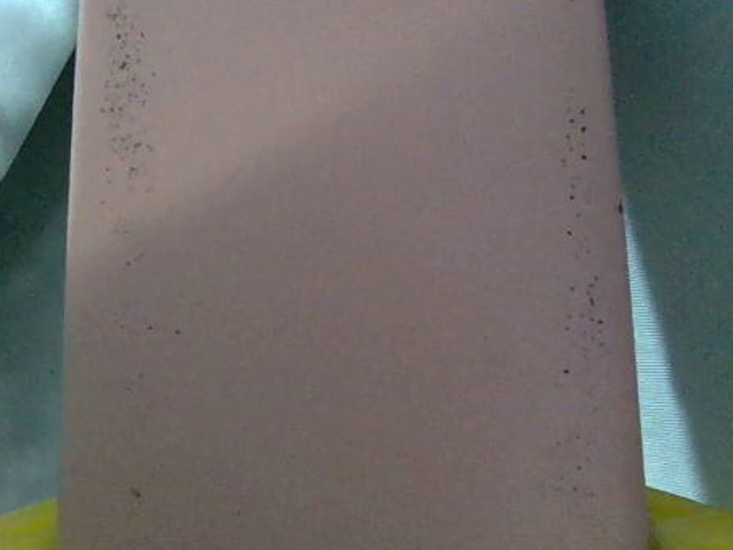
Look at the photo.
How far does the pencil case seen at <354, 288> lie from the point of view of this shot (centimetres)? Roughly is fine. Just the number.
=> 7
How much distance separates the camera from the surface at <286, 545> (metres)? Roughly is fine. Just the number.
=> 0.06
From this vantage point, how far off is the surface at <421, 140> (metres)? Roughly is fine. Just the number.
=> 0.07
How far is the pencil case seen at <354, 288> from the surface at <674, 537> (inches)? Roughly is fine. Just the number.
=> 2
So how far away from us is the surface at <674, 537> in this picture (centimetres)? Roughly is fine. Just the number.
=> 7
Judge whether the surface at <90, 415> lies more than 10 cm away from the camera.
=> no
